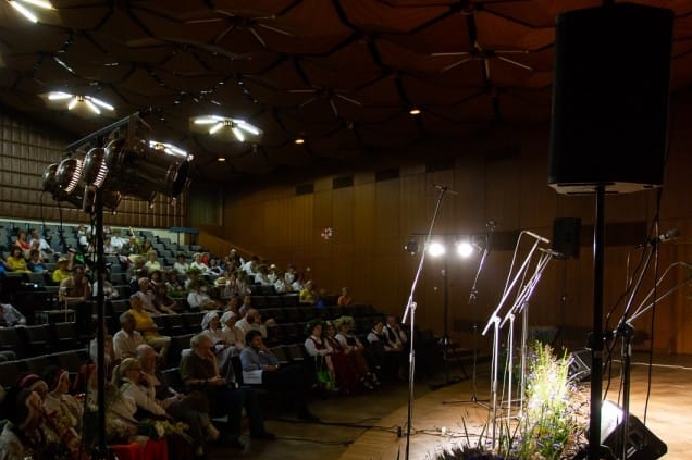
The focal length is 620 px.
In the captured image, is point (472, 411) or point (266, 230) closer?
point (472, 411)

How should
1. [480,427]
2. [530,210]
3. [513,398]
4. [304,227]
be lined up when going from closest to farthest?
1. [480,427]
2. [513,398]
3. [530,210]
4. [304,227]

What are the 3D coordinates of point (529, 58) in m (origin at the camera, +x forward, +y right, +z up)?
(9.67, 2.45, 2.34)

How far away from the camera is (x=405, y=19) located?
8.35 meters

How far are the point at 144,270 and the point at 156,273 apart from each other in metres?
0.35

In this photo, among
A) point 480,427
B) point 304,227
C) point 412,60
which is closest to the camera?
point 480,427

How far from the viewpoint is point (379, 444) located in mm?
4633

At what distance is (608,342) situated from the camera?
2816 millimetres

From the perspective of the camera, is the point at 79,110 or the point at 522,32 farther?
the point at 79,110

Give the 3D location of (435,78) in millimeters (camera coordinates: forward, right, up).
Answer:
(10639, 1318, 2345)

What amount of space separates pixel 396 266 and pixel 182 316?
752 cm

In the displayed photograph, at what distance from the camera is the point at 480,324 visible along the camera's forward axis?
12.9m

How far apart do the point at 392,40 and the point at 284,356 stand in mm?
4775

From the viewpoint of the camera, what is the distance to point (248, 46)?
9374mm

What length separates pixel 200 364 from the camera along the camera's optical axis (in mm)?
5188

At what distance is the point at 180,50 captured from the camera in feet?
31.3

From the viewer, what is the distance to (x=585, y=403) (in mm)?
4630

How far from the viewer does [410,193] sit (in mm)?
14541

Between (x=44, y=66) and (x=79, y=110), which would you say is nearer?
(x=44, y=66)

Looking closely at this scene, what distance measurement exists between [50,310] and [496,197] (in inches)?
360

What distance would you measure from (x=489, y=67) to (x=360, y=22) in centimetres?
246

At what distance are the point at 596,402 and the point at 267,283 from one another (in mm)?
11221

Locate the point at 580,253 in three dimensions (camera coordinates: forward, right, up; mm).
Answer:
(12196, 4094, -514)
